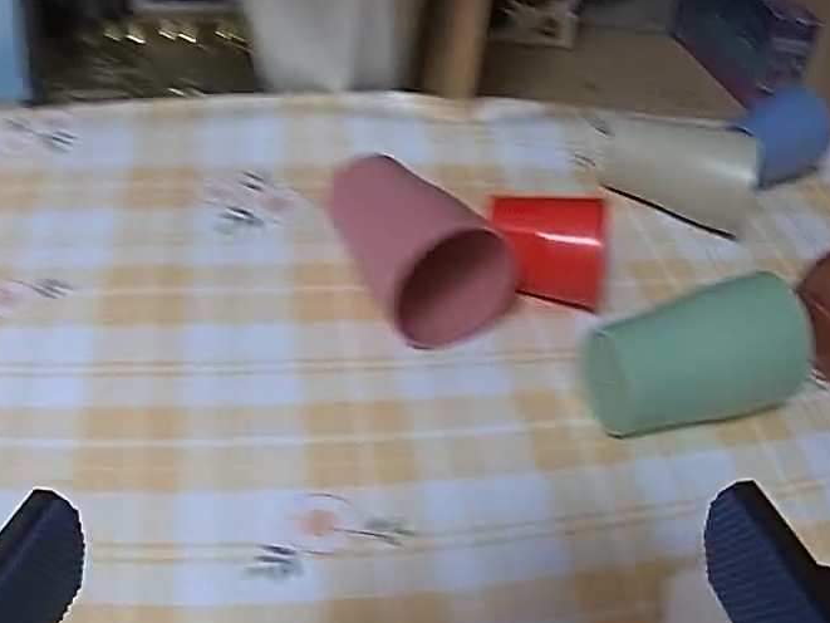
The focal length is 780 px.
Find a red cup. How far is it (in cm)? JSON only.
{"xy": [558, 236], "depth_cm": 40.2}
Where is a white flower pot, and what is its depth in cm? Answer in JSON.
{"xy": [334, 4], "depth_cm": 52.6}
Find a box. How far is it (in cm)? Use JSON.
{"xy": [754, 38], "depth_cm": 72.2}
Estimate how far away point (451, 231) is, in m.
0.358
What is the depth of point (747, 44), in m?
0.735
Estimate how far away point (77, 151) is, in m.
0.505
